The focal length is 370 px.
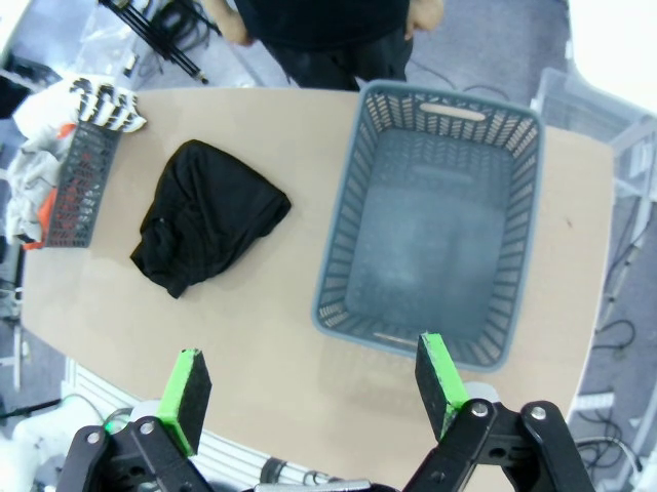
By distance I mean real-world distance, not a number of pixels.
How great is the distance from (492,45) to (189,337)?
1.591 m

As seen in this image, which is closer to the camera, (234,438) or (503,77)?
(234,438)

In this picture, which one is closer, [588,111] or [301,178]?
[301,178]

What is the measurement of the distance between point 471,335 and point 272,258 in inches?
12.27

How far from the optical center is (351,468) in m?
0.518

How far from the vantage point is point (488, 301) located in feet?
1.572

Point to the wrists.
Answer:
(419, 5)

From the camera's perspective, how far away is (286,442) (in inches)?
21.41

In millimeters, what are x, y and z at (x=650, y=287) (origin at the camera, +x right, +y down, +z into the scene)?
(1326, 126, 1123)

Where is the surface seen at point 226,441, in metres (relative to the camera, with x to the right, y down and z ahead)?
(-0.222, 0.399, 0.720)

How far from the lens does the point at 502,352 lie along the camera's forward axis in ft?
1.196

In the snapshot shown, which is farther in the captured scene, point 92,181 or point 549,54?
point 549,54

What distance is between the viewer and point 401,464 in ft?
1.639

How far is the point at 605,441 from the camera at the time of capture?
112.6 centimetres

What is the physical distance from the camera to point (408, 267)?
509 millimetres

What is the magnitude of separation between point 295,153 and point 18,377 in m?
2.689

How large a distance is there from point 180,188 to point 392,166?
337mm

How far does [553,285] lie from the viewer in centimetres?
45.9
